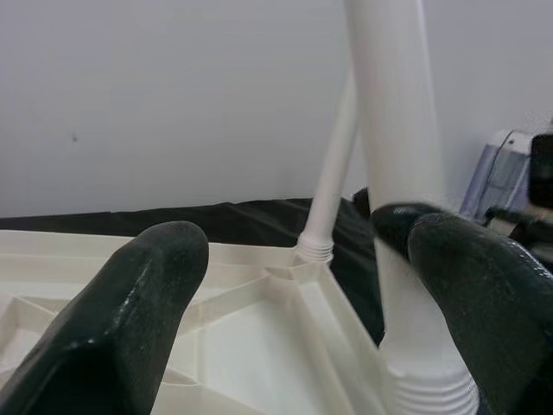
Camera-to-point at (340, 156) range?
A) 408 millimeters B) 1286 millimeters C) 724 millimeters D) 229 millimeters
A

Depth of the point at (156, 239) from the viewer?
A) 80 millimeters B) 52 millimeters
A

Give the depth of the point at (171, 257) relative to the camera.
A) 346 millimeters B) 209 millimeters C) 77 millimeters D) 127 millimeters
C

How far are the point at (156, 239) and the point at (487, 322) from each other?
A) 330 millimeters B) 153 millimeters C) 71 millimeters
C

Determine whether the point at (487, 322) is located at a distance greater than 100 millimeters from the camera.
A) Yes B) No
B

